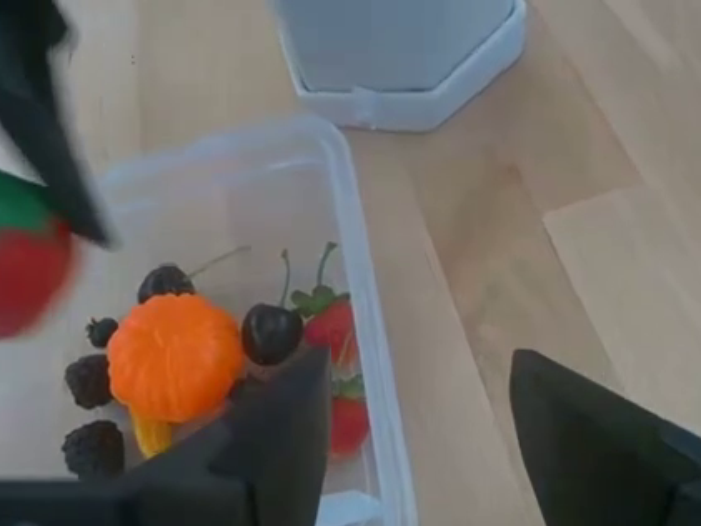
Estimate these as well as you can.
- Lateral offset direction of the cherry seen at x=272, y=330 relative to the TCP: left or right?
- Left.
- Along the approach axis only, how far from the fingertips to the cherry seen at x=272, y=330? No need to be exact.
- 10 cm.
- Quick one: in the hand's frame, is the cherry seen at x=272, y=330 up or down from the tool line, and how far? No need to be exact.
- Down 3 cm.
